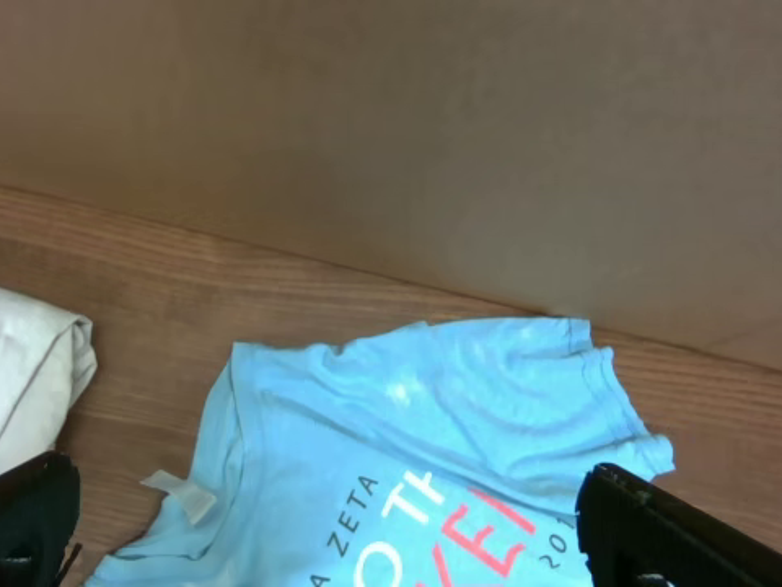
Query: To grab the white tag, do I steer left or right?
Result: left
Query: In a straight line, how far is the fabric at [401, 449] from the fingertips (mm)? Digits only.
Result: 328
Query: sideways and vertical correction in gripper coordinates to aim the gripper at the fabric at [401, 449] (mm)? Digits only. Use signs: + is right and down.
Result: 53, 214
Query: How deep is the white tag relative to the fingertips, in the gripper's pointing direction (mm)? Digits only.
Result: 200
